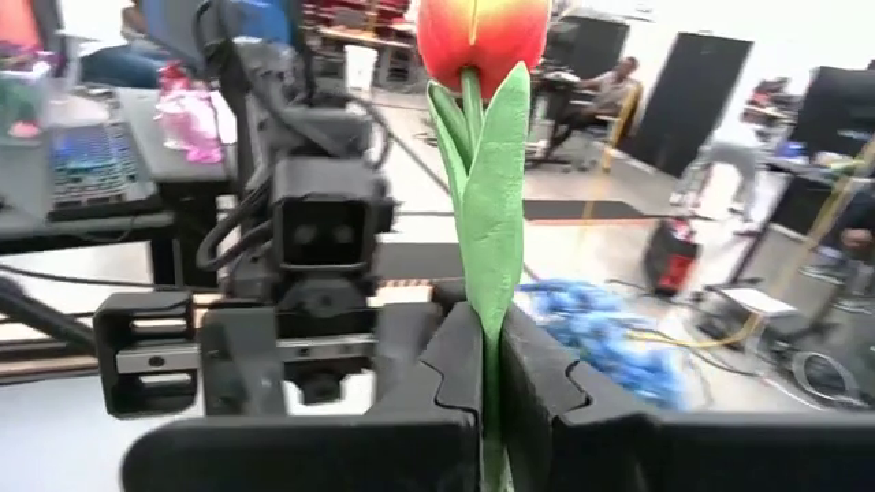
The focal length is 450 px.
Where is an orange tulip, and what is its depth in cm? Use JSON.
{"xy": [481, 34], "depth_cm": 11.6}
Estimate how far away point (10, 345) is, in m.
0.562
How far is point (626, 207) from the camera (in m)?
4.913
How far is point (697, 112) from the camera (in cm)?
529.9
